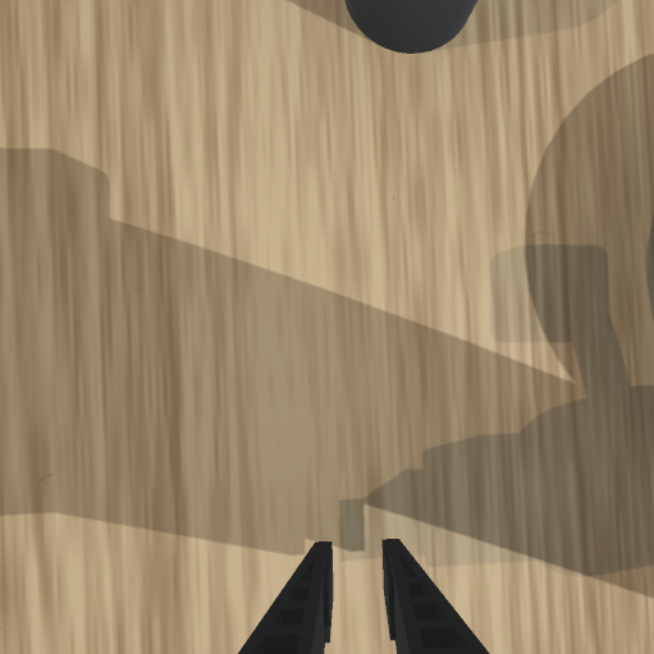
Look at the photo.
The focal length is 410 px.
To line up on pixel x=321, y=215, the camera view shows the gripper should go up.
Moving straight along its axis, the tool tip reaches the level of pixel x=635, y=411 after 2 cm.
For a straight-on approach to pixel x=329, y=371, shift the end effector 1 cm to the left and 6 cm up.
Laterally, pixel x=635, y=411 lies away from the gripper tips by 10 cm to the right.
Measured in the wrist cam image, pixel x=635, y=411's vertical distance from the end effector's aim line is 5 cm up.
